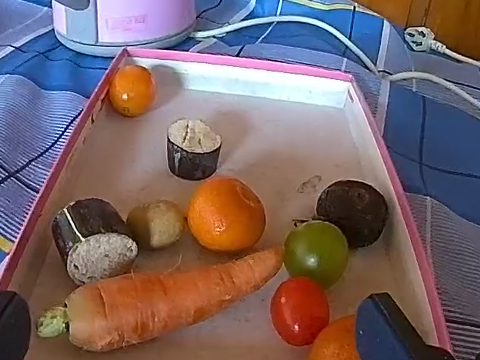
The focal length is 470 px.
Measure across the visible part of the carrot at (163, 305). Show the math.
True size ≈ 2.5 cm
Endpoints: (155, 273), (170, 330)
Size in the image = √((170 − 155)² + (330 − 273)²) = 59 px
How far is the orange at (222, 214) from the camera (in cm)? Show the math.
True size ≈ 3.9 cm
Endpoints: (187, 214), (265, 214)
Size in the image = 265 − 187 = 78 px
Distance from the camera = focal length × true size / size in the image = 470 × 3.9 / 78 = 23.5 cm
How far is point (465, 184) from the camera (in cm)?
31.6
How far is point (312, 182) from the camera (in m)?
0.29
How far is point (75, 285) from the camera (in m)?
0.21
